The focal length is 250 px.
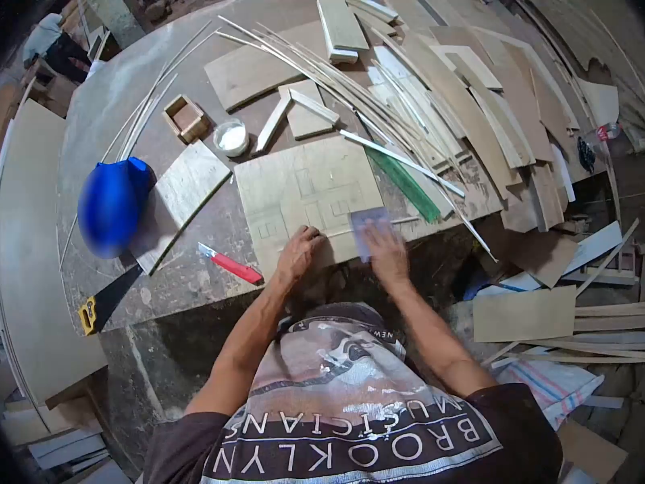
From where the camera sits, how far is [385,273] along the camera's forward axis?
531 millimetres

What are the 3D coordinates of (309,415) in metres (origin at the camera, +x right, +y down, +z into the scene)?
(-0.015, 0.166, 0.196)

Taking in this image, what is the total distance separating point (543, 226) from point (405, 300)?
2.224ft

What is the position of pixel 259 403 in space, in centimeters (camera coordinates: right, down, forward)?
(-6.7, 16.4, 20.9)

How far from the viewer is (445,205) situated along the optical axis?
610 mm

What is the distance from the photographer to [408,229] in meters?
0.616

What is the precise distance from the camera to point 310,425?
0.595 feet

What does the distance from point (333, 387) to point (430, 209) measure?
0.520 metres

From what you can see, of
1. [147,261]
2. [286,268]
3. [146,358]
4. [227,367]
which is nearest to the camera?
[227,367]

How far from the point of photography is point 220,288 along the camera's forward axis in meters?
0.582

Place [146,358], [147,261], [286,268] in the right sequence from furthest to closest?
1. [146,358]
2. [147,261]
3. [286,268]

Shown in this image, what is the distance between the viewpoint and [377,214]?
60.4cm

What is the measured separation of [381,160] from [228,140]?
1.515 ft

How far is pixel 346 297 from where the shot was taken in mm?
1262

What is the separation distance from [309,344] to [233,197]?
16.02 inches

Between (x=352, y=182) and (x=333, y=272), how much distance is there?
0.858m

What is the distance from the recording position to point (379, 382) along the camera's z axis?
9.14 inches

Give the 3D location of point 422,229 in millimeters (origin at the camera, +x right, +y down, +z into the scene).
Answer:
(264, -35, 616)

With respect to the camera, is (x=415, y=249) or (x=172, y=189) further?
(x=415, y=249)

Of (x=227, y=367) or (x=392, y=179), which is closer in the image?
(x=227, y=367)

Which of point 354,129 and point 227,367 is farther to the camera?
point 354,129

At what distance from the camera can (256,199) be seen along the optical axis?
582 millimetres

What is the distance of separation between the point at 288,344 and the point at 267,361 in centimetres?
7.0
